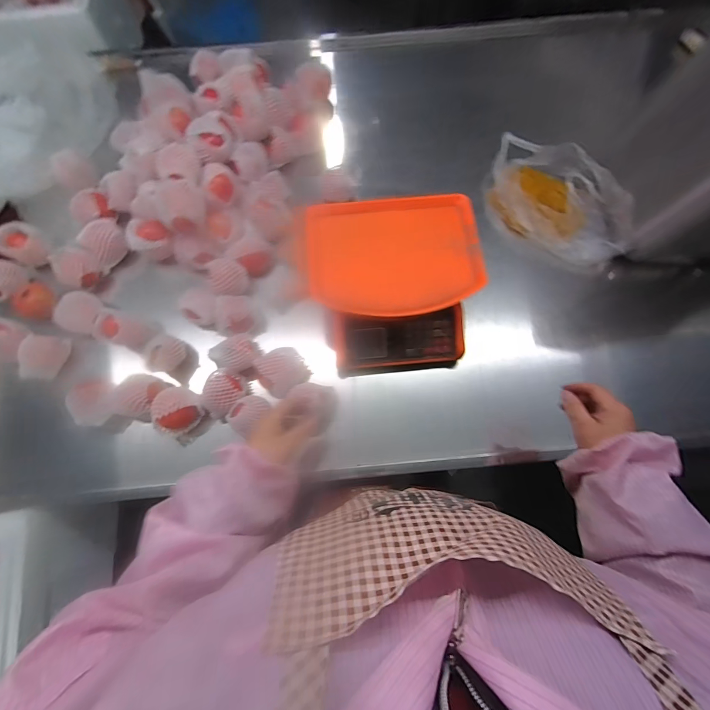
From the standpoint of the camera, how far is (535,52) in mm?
1172

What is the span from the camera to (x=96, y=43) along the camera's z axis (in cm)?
86.3

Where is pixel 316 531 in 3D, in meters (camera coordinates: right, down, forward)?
(-0.031, 0.145, 0.279)

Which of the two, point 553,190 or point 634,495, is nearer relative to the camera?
point 634,495

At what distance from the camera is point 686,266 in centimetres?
67.4

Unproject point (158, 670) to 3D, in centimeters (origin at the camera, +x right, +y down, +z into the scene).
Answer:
(-10.5, 16.9, 18.2)

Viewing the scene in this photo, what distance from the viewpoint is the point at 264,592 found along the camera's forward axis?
0.22 meters

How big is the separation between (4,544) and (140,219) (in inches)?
22.53

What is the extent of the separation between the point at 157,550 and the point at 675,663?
15.15 inches

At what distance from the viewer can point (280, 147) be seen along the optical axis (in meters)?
0.71

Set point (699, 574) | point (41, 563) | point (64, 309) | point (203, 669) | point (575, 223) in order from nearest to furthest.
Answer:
point (203, 669)
point (699, 574)
point (41, 563)
point (64, 309)
point (575, 223)

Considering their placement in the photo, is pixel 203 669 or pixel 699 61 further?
pixel 699 61

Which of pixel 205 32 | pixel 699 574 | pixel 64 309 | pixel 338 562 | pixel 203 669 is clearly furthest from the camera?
pixel 205 32

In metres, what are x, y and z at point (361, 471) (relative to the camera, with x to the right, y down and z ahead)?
(0.014, 0.234, 0.684)

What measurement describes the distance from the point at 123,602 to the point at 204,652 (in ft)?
0.51

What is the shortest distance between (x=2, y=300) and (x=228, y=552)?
678 mm

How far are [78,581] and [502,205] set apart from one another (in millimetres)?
1047

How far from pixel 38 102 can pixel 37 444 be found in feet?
2.89

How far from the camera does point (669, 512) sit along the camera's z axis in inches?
14.07

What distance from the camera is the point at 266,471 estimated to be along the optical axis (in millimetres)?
376

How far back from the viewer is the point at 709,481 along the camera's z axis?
102.3 cm

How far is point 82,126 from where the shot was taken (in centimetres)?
79.5

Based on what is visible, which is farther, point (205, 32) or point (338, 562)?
point (205, 32)
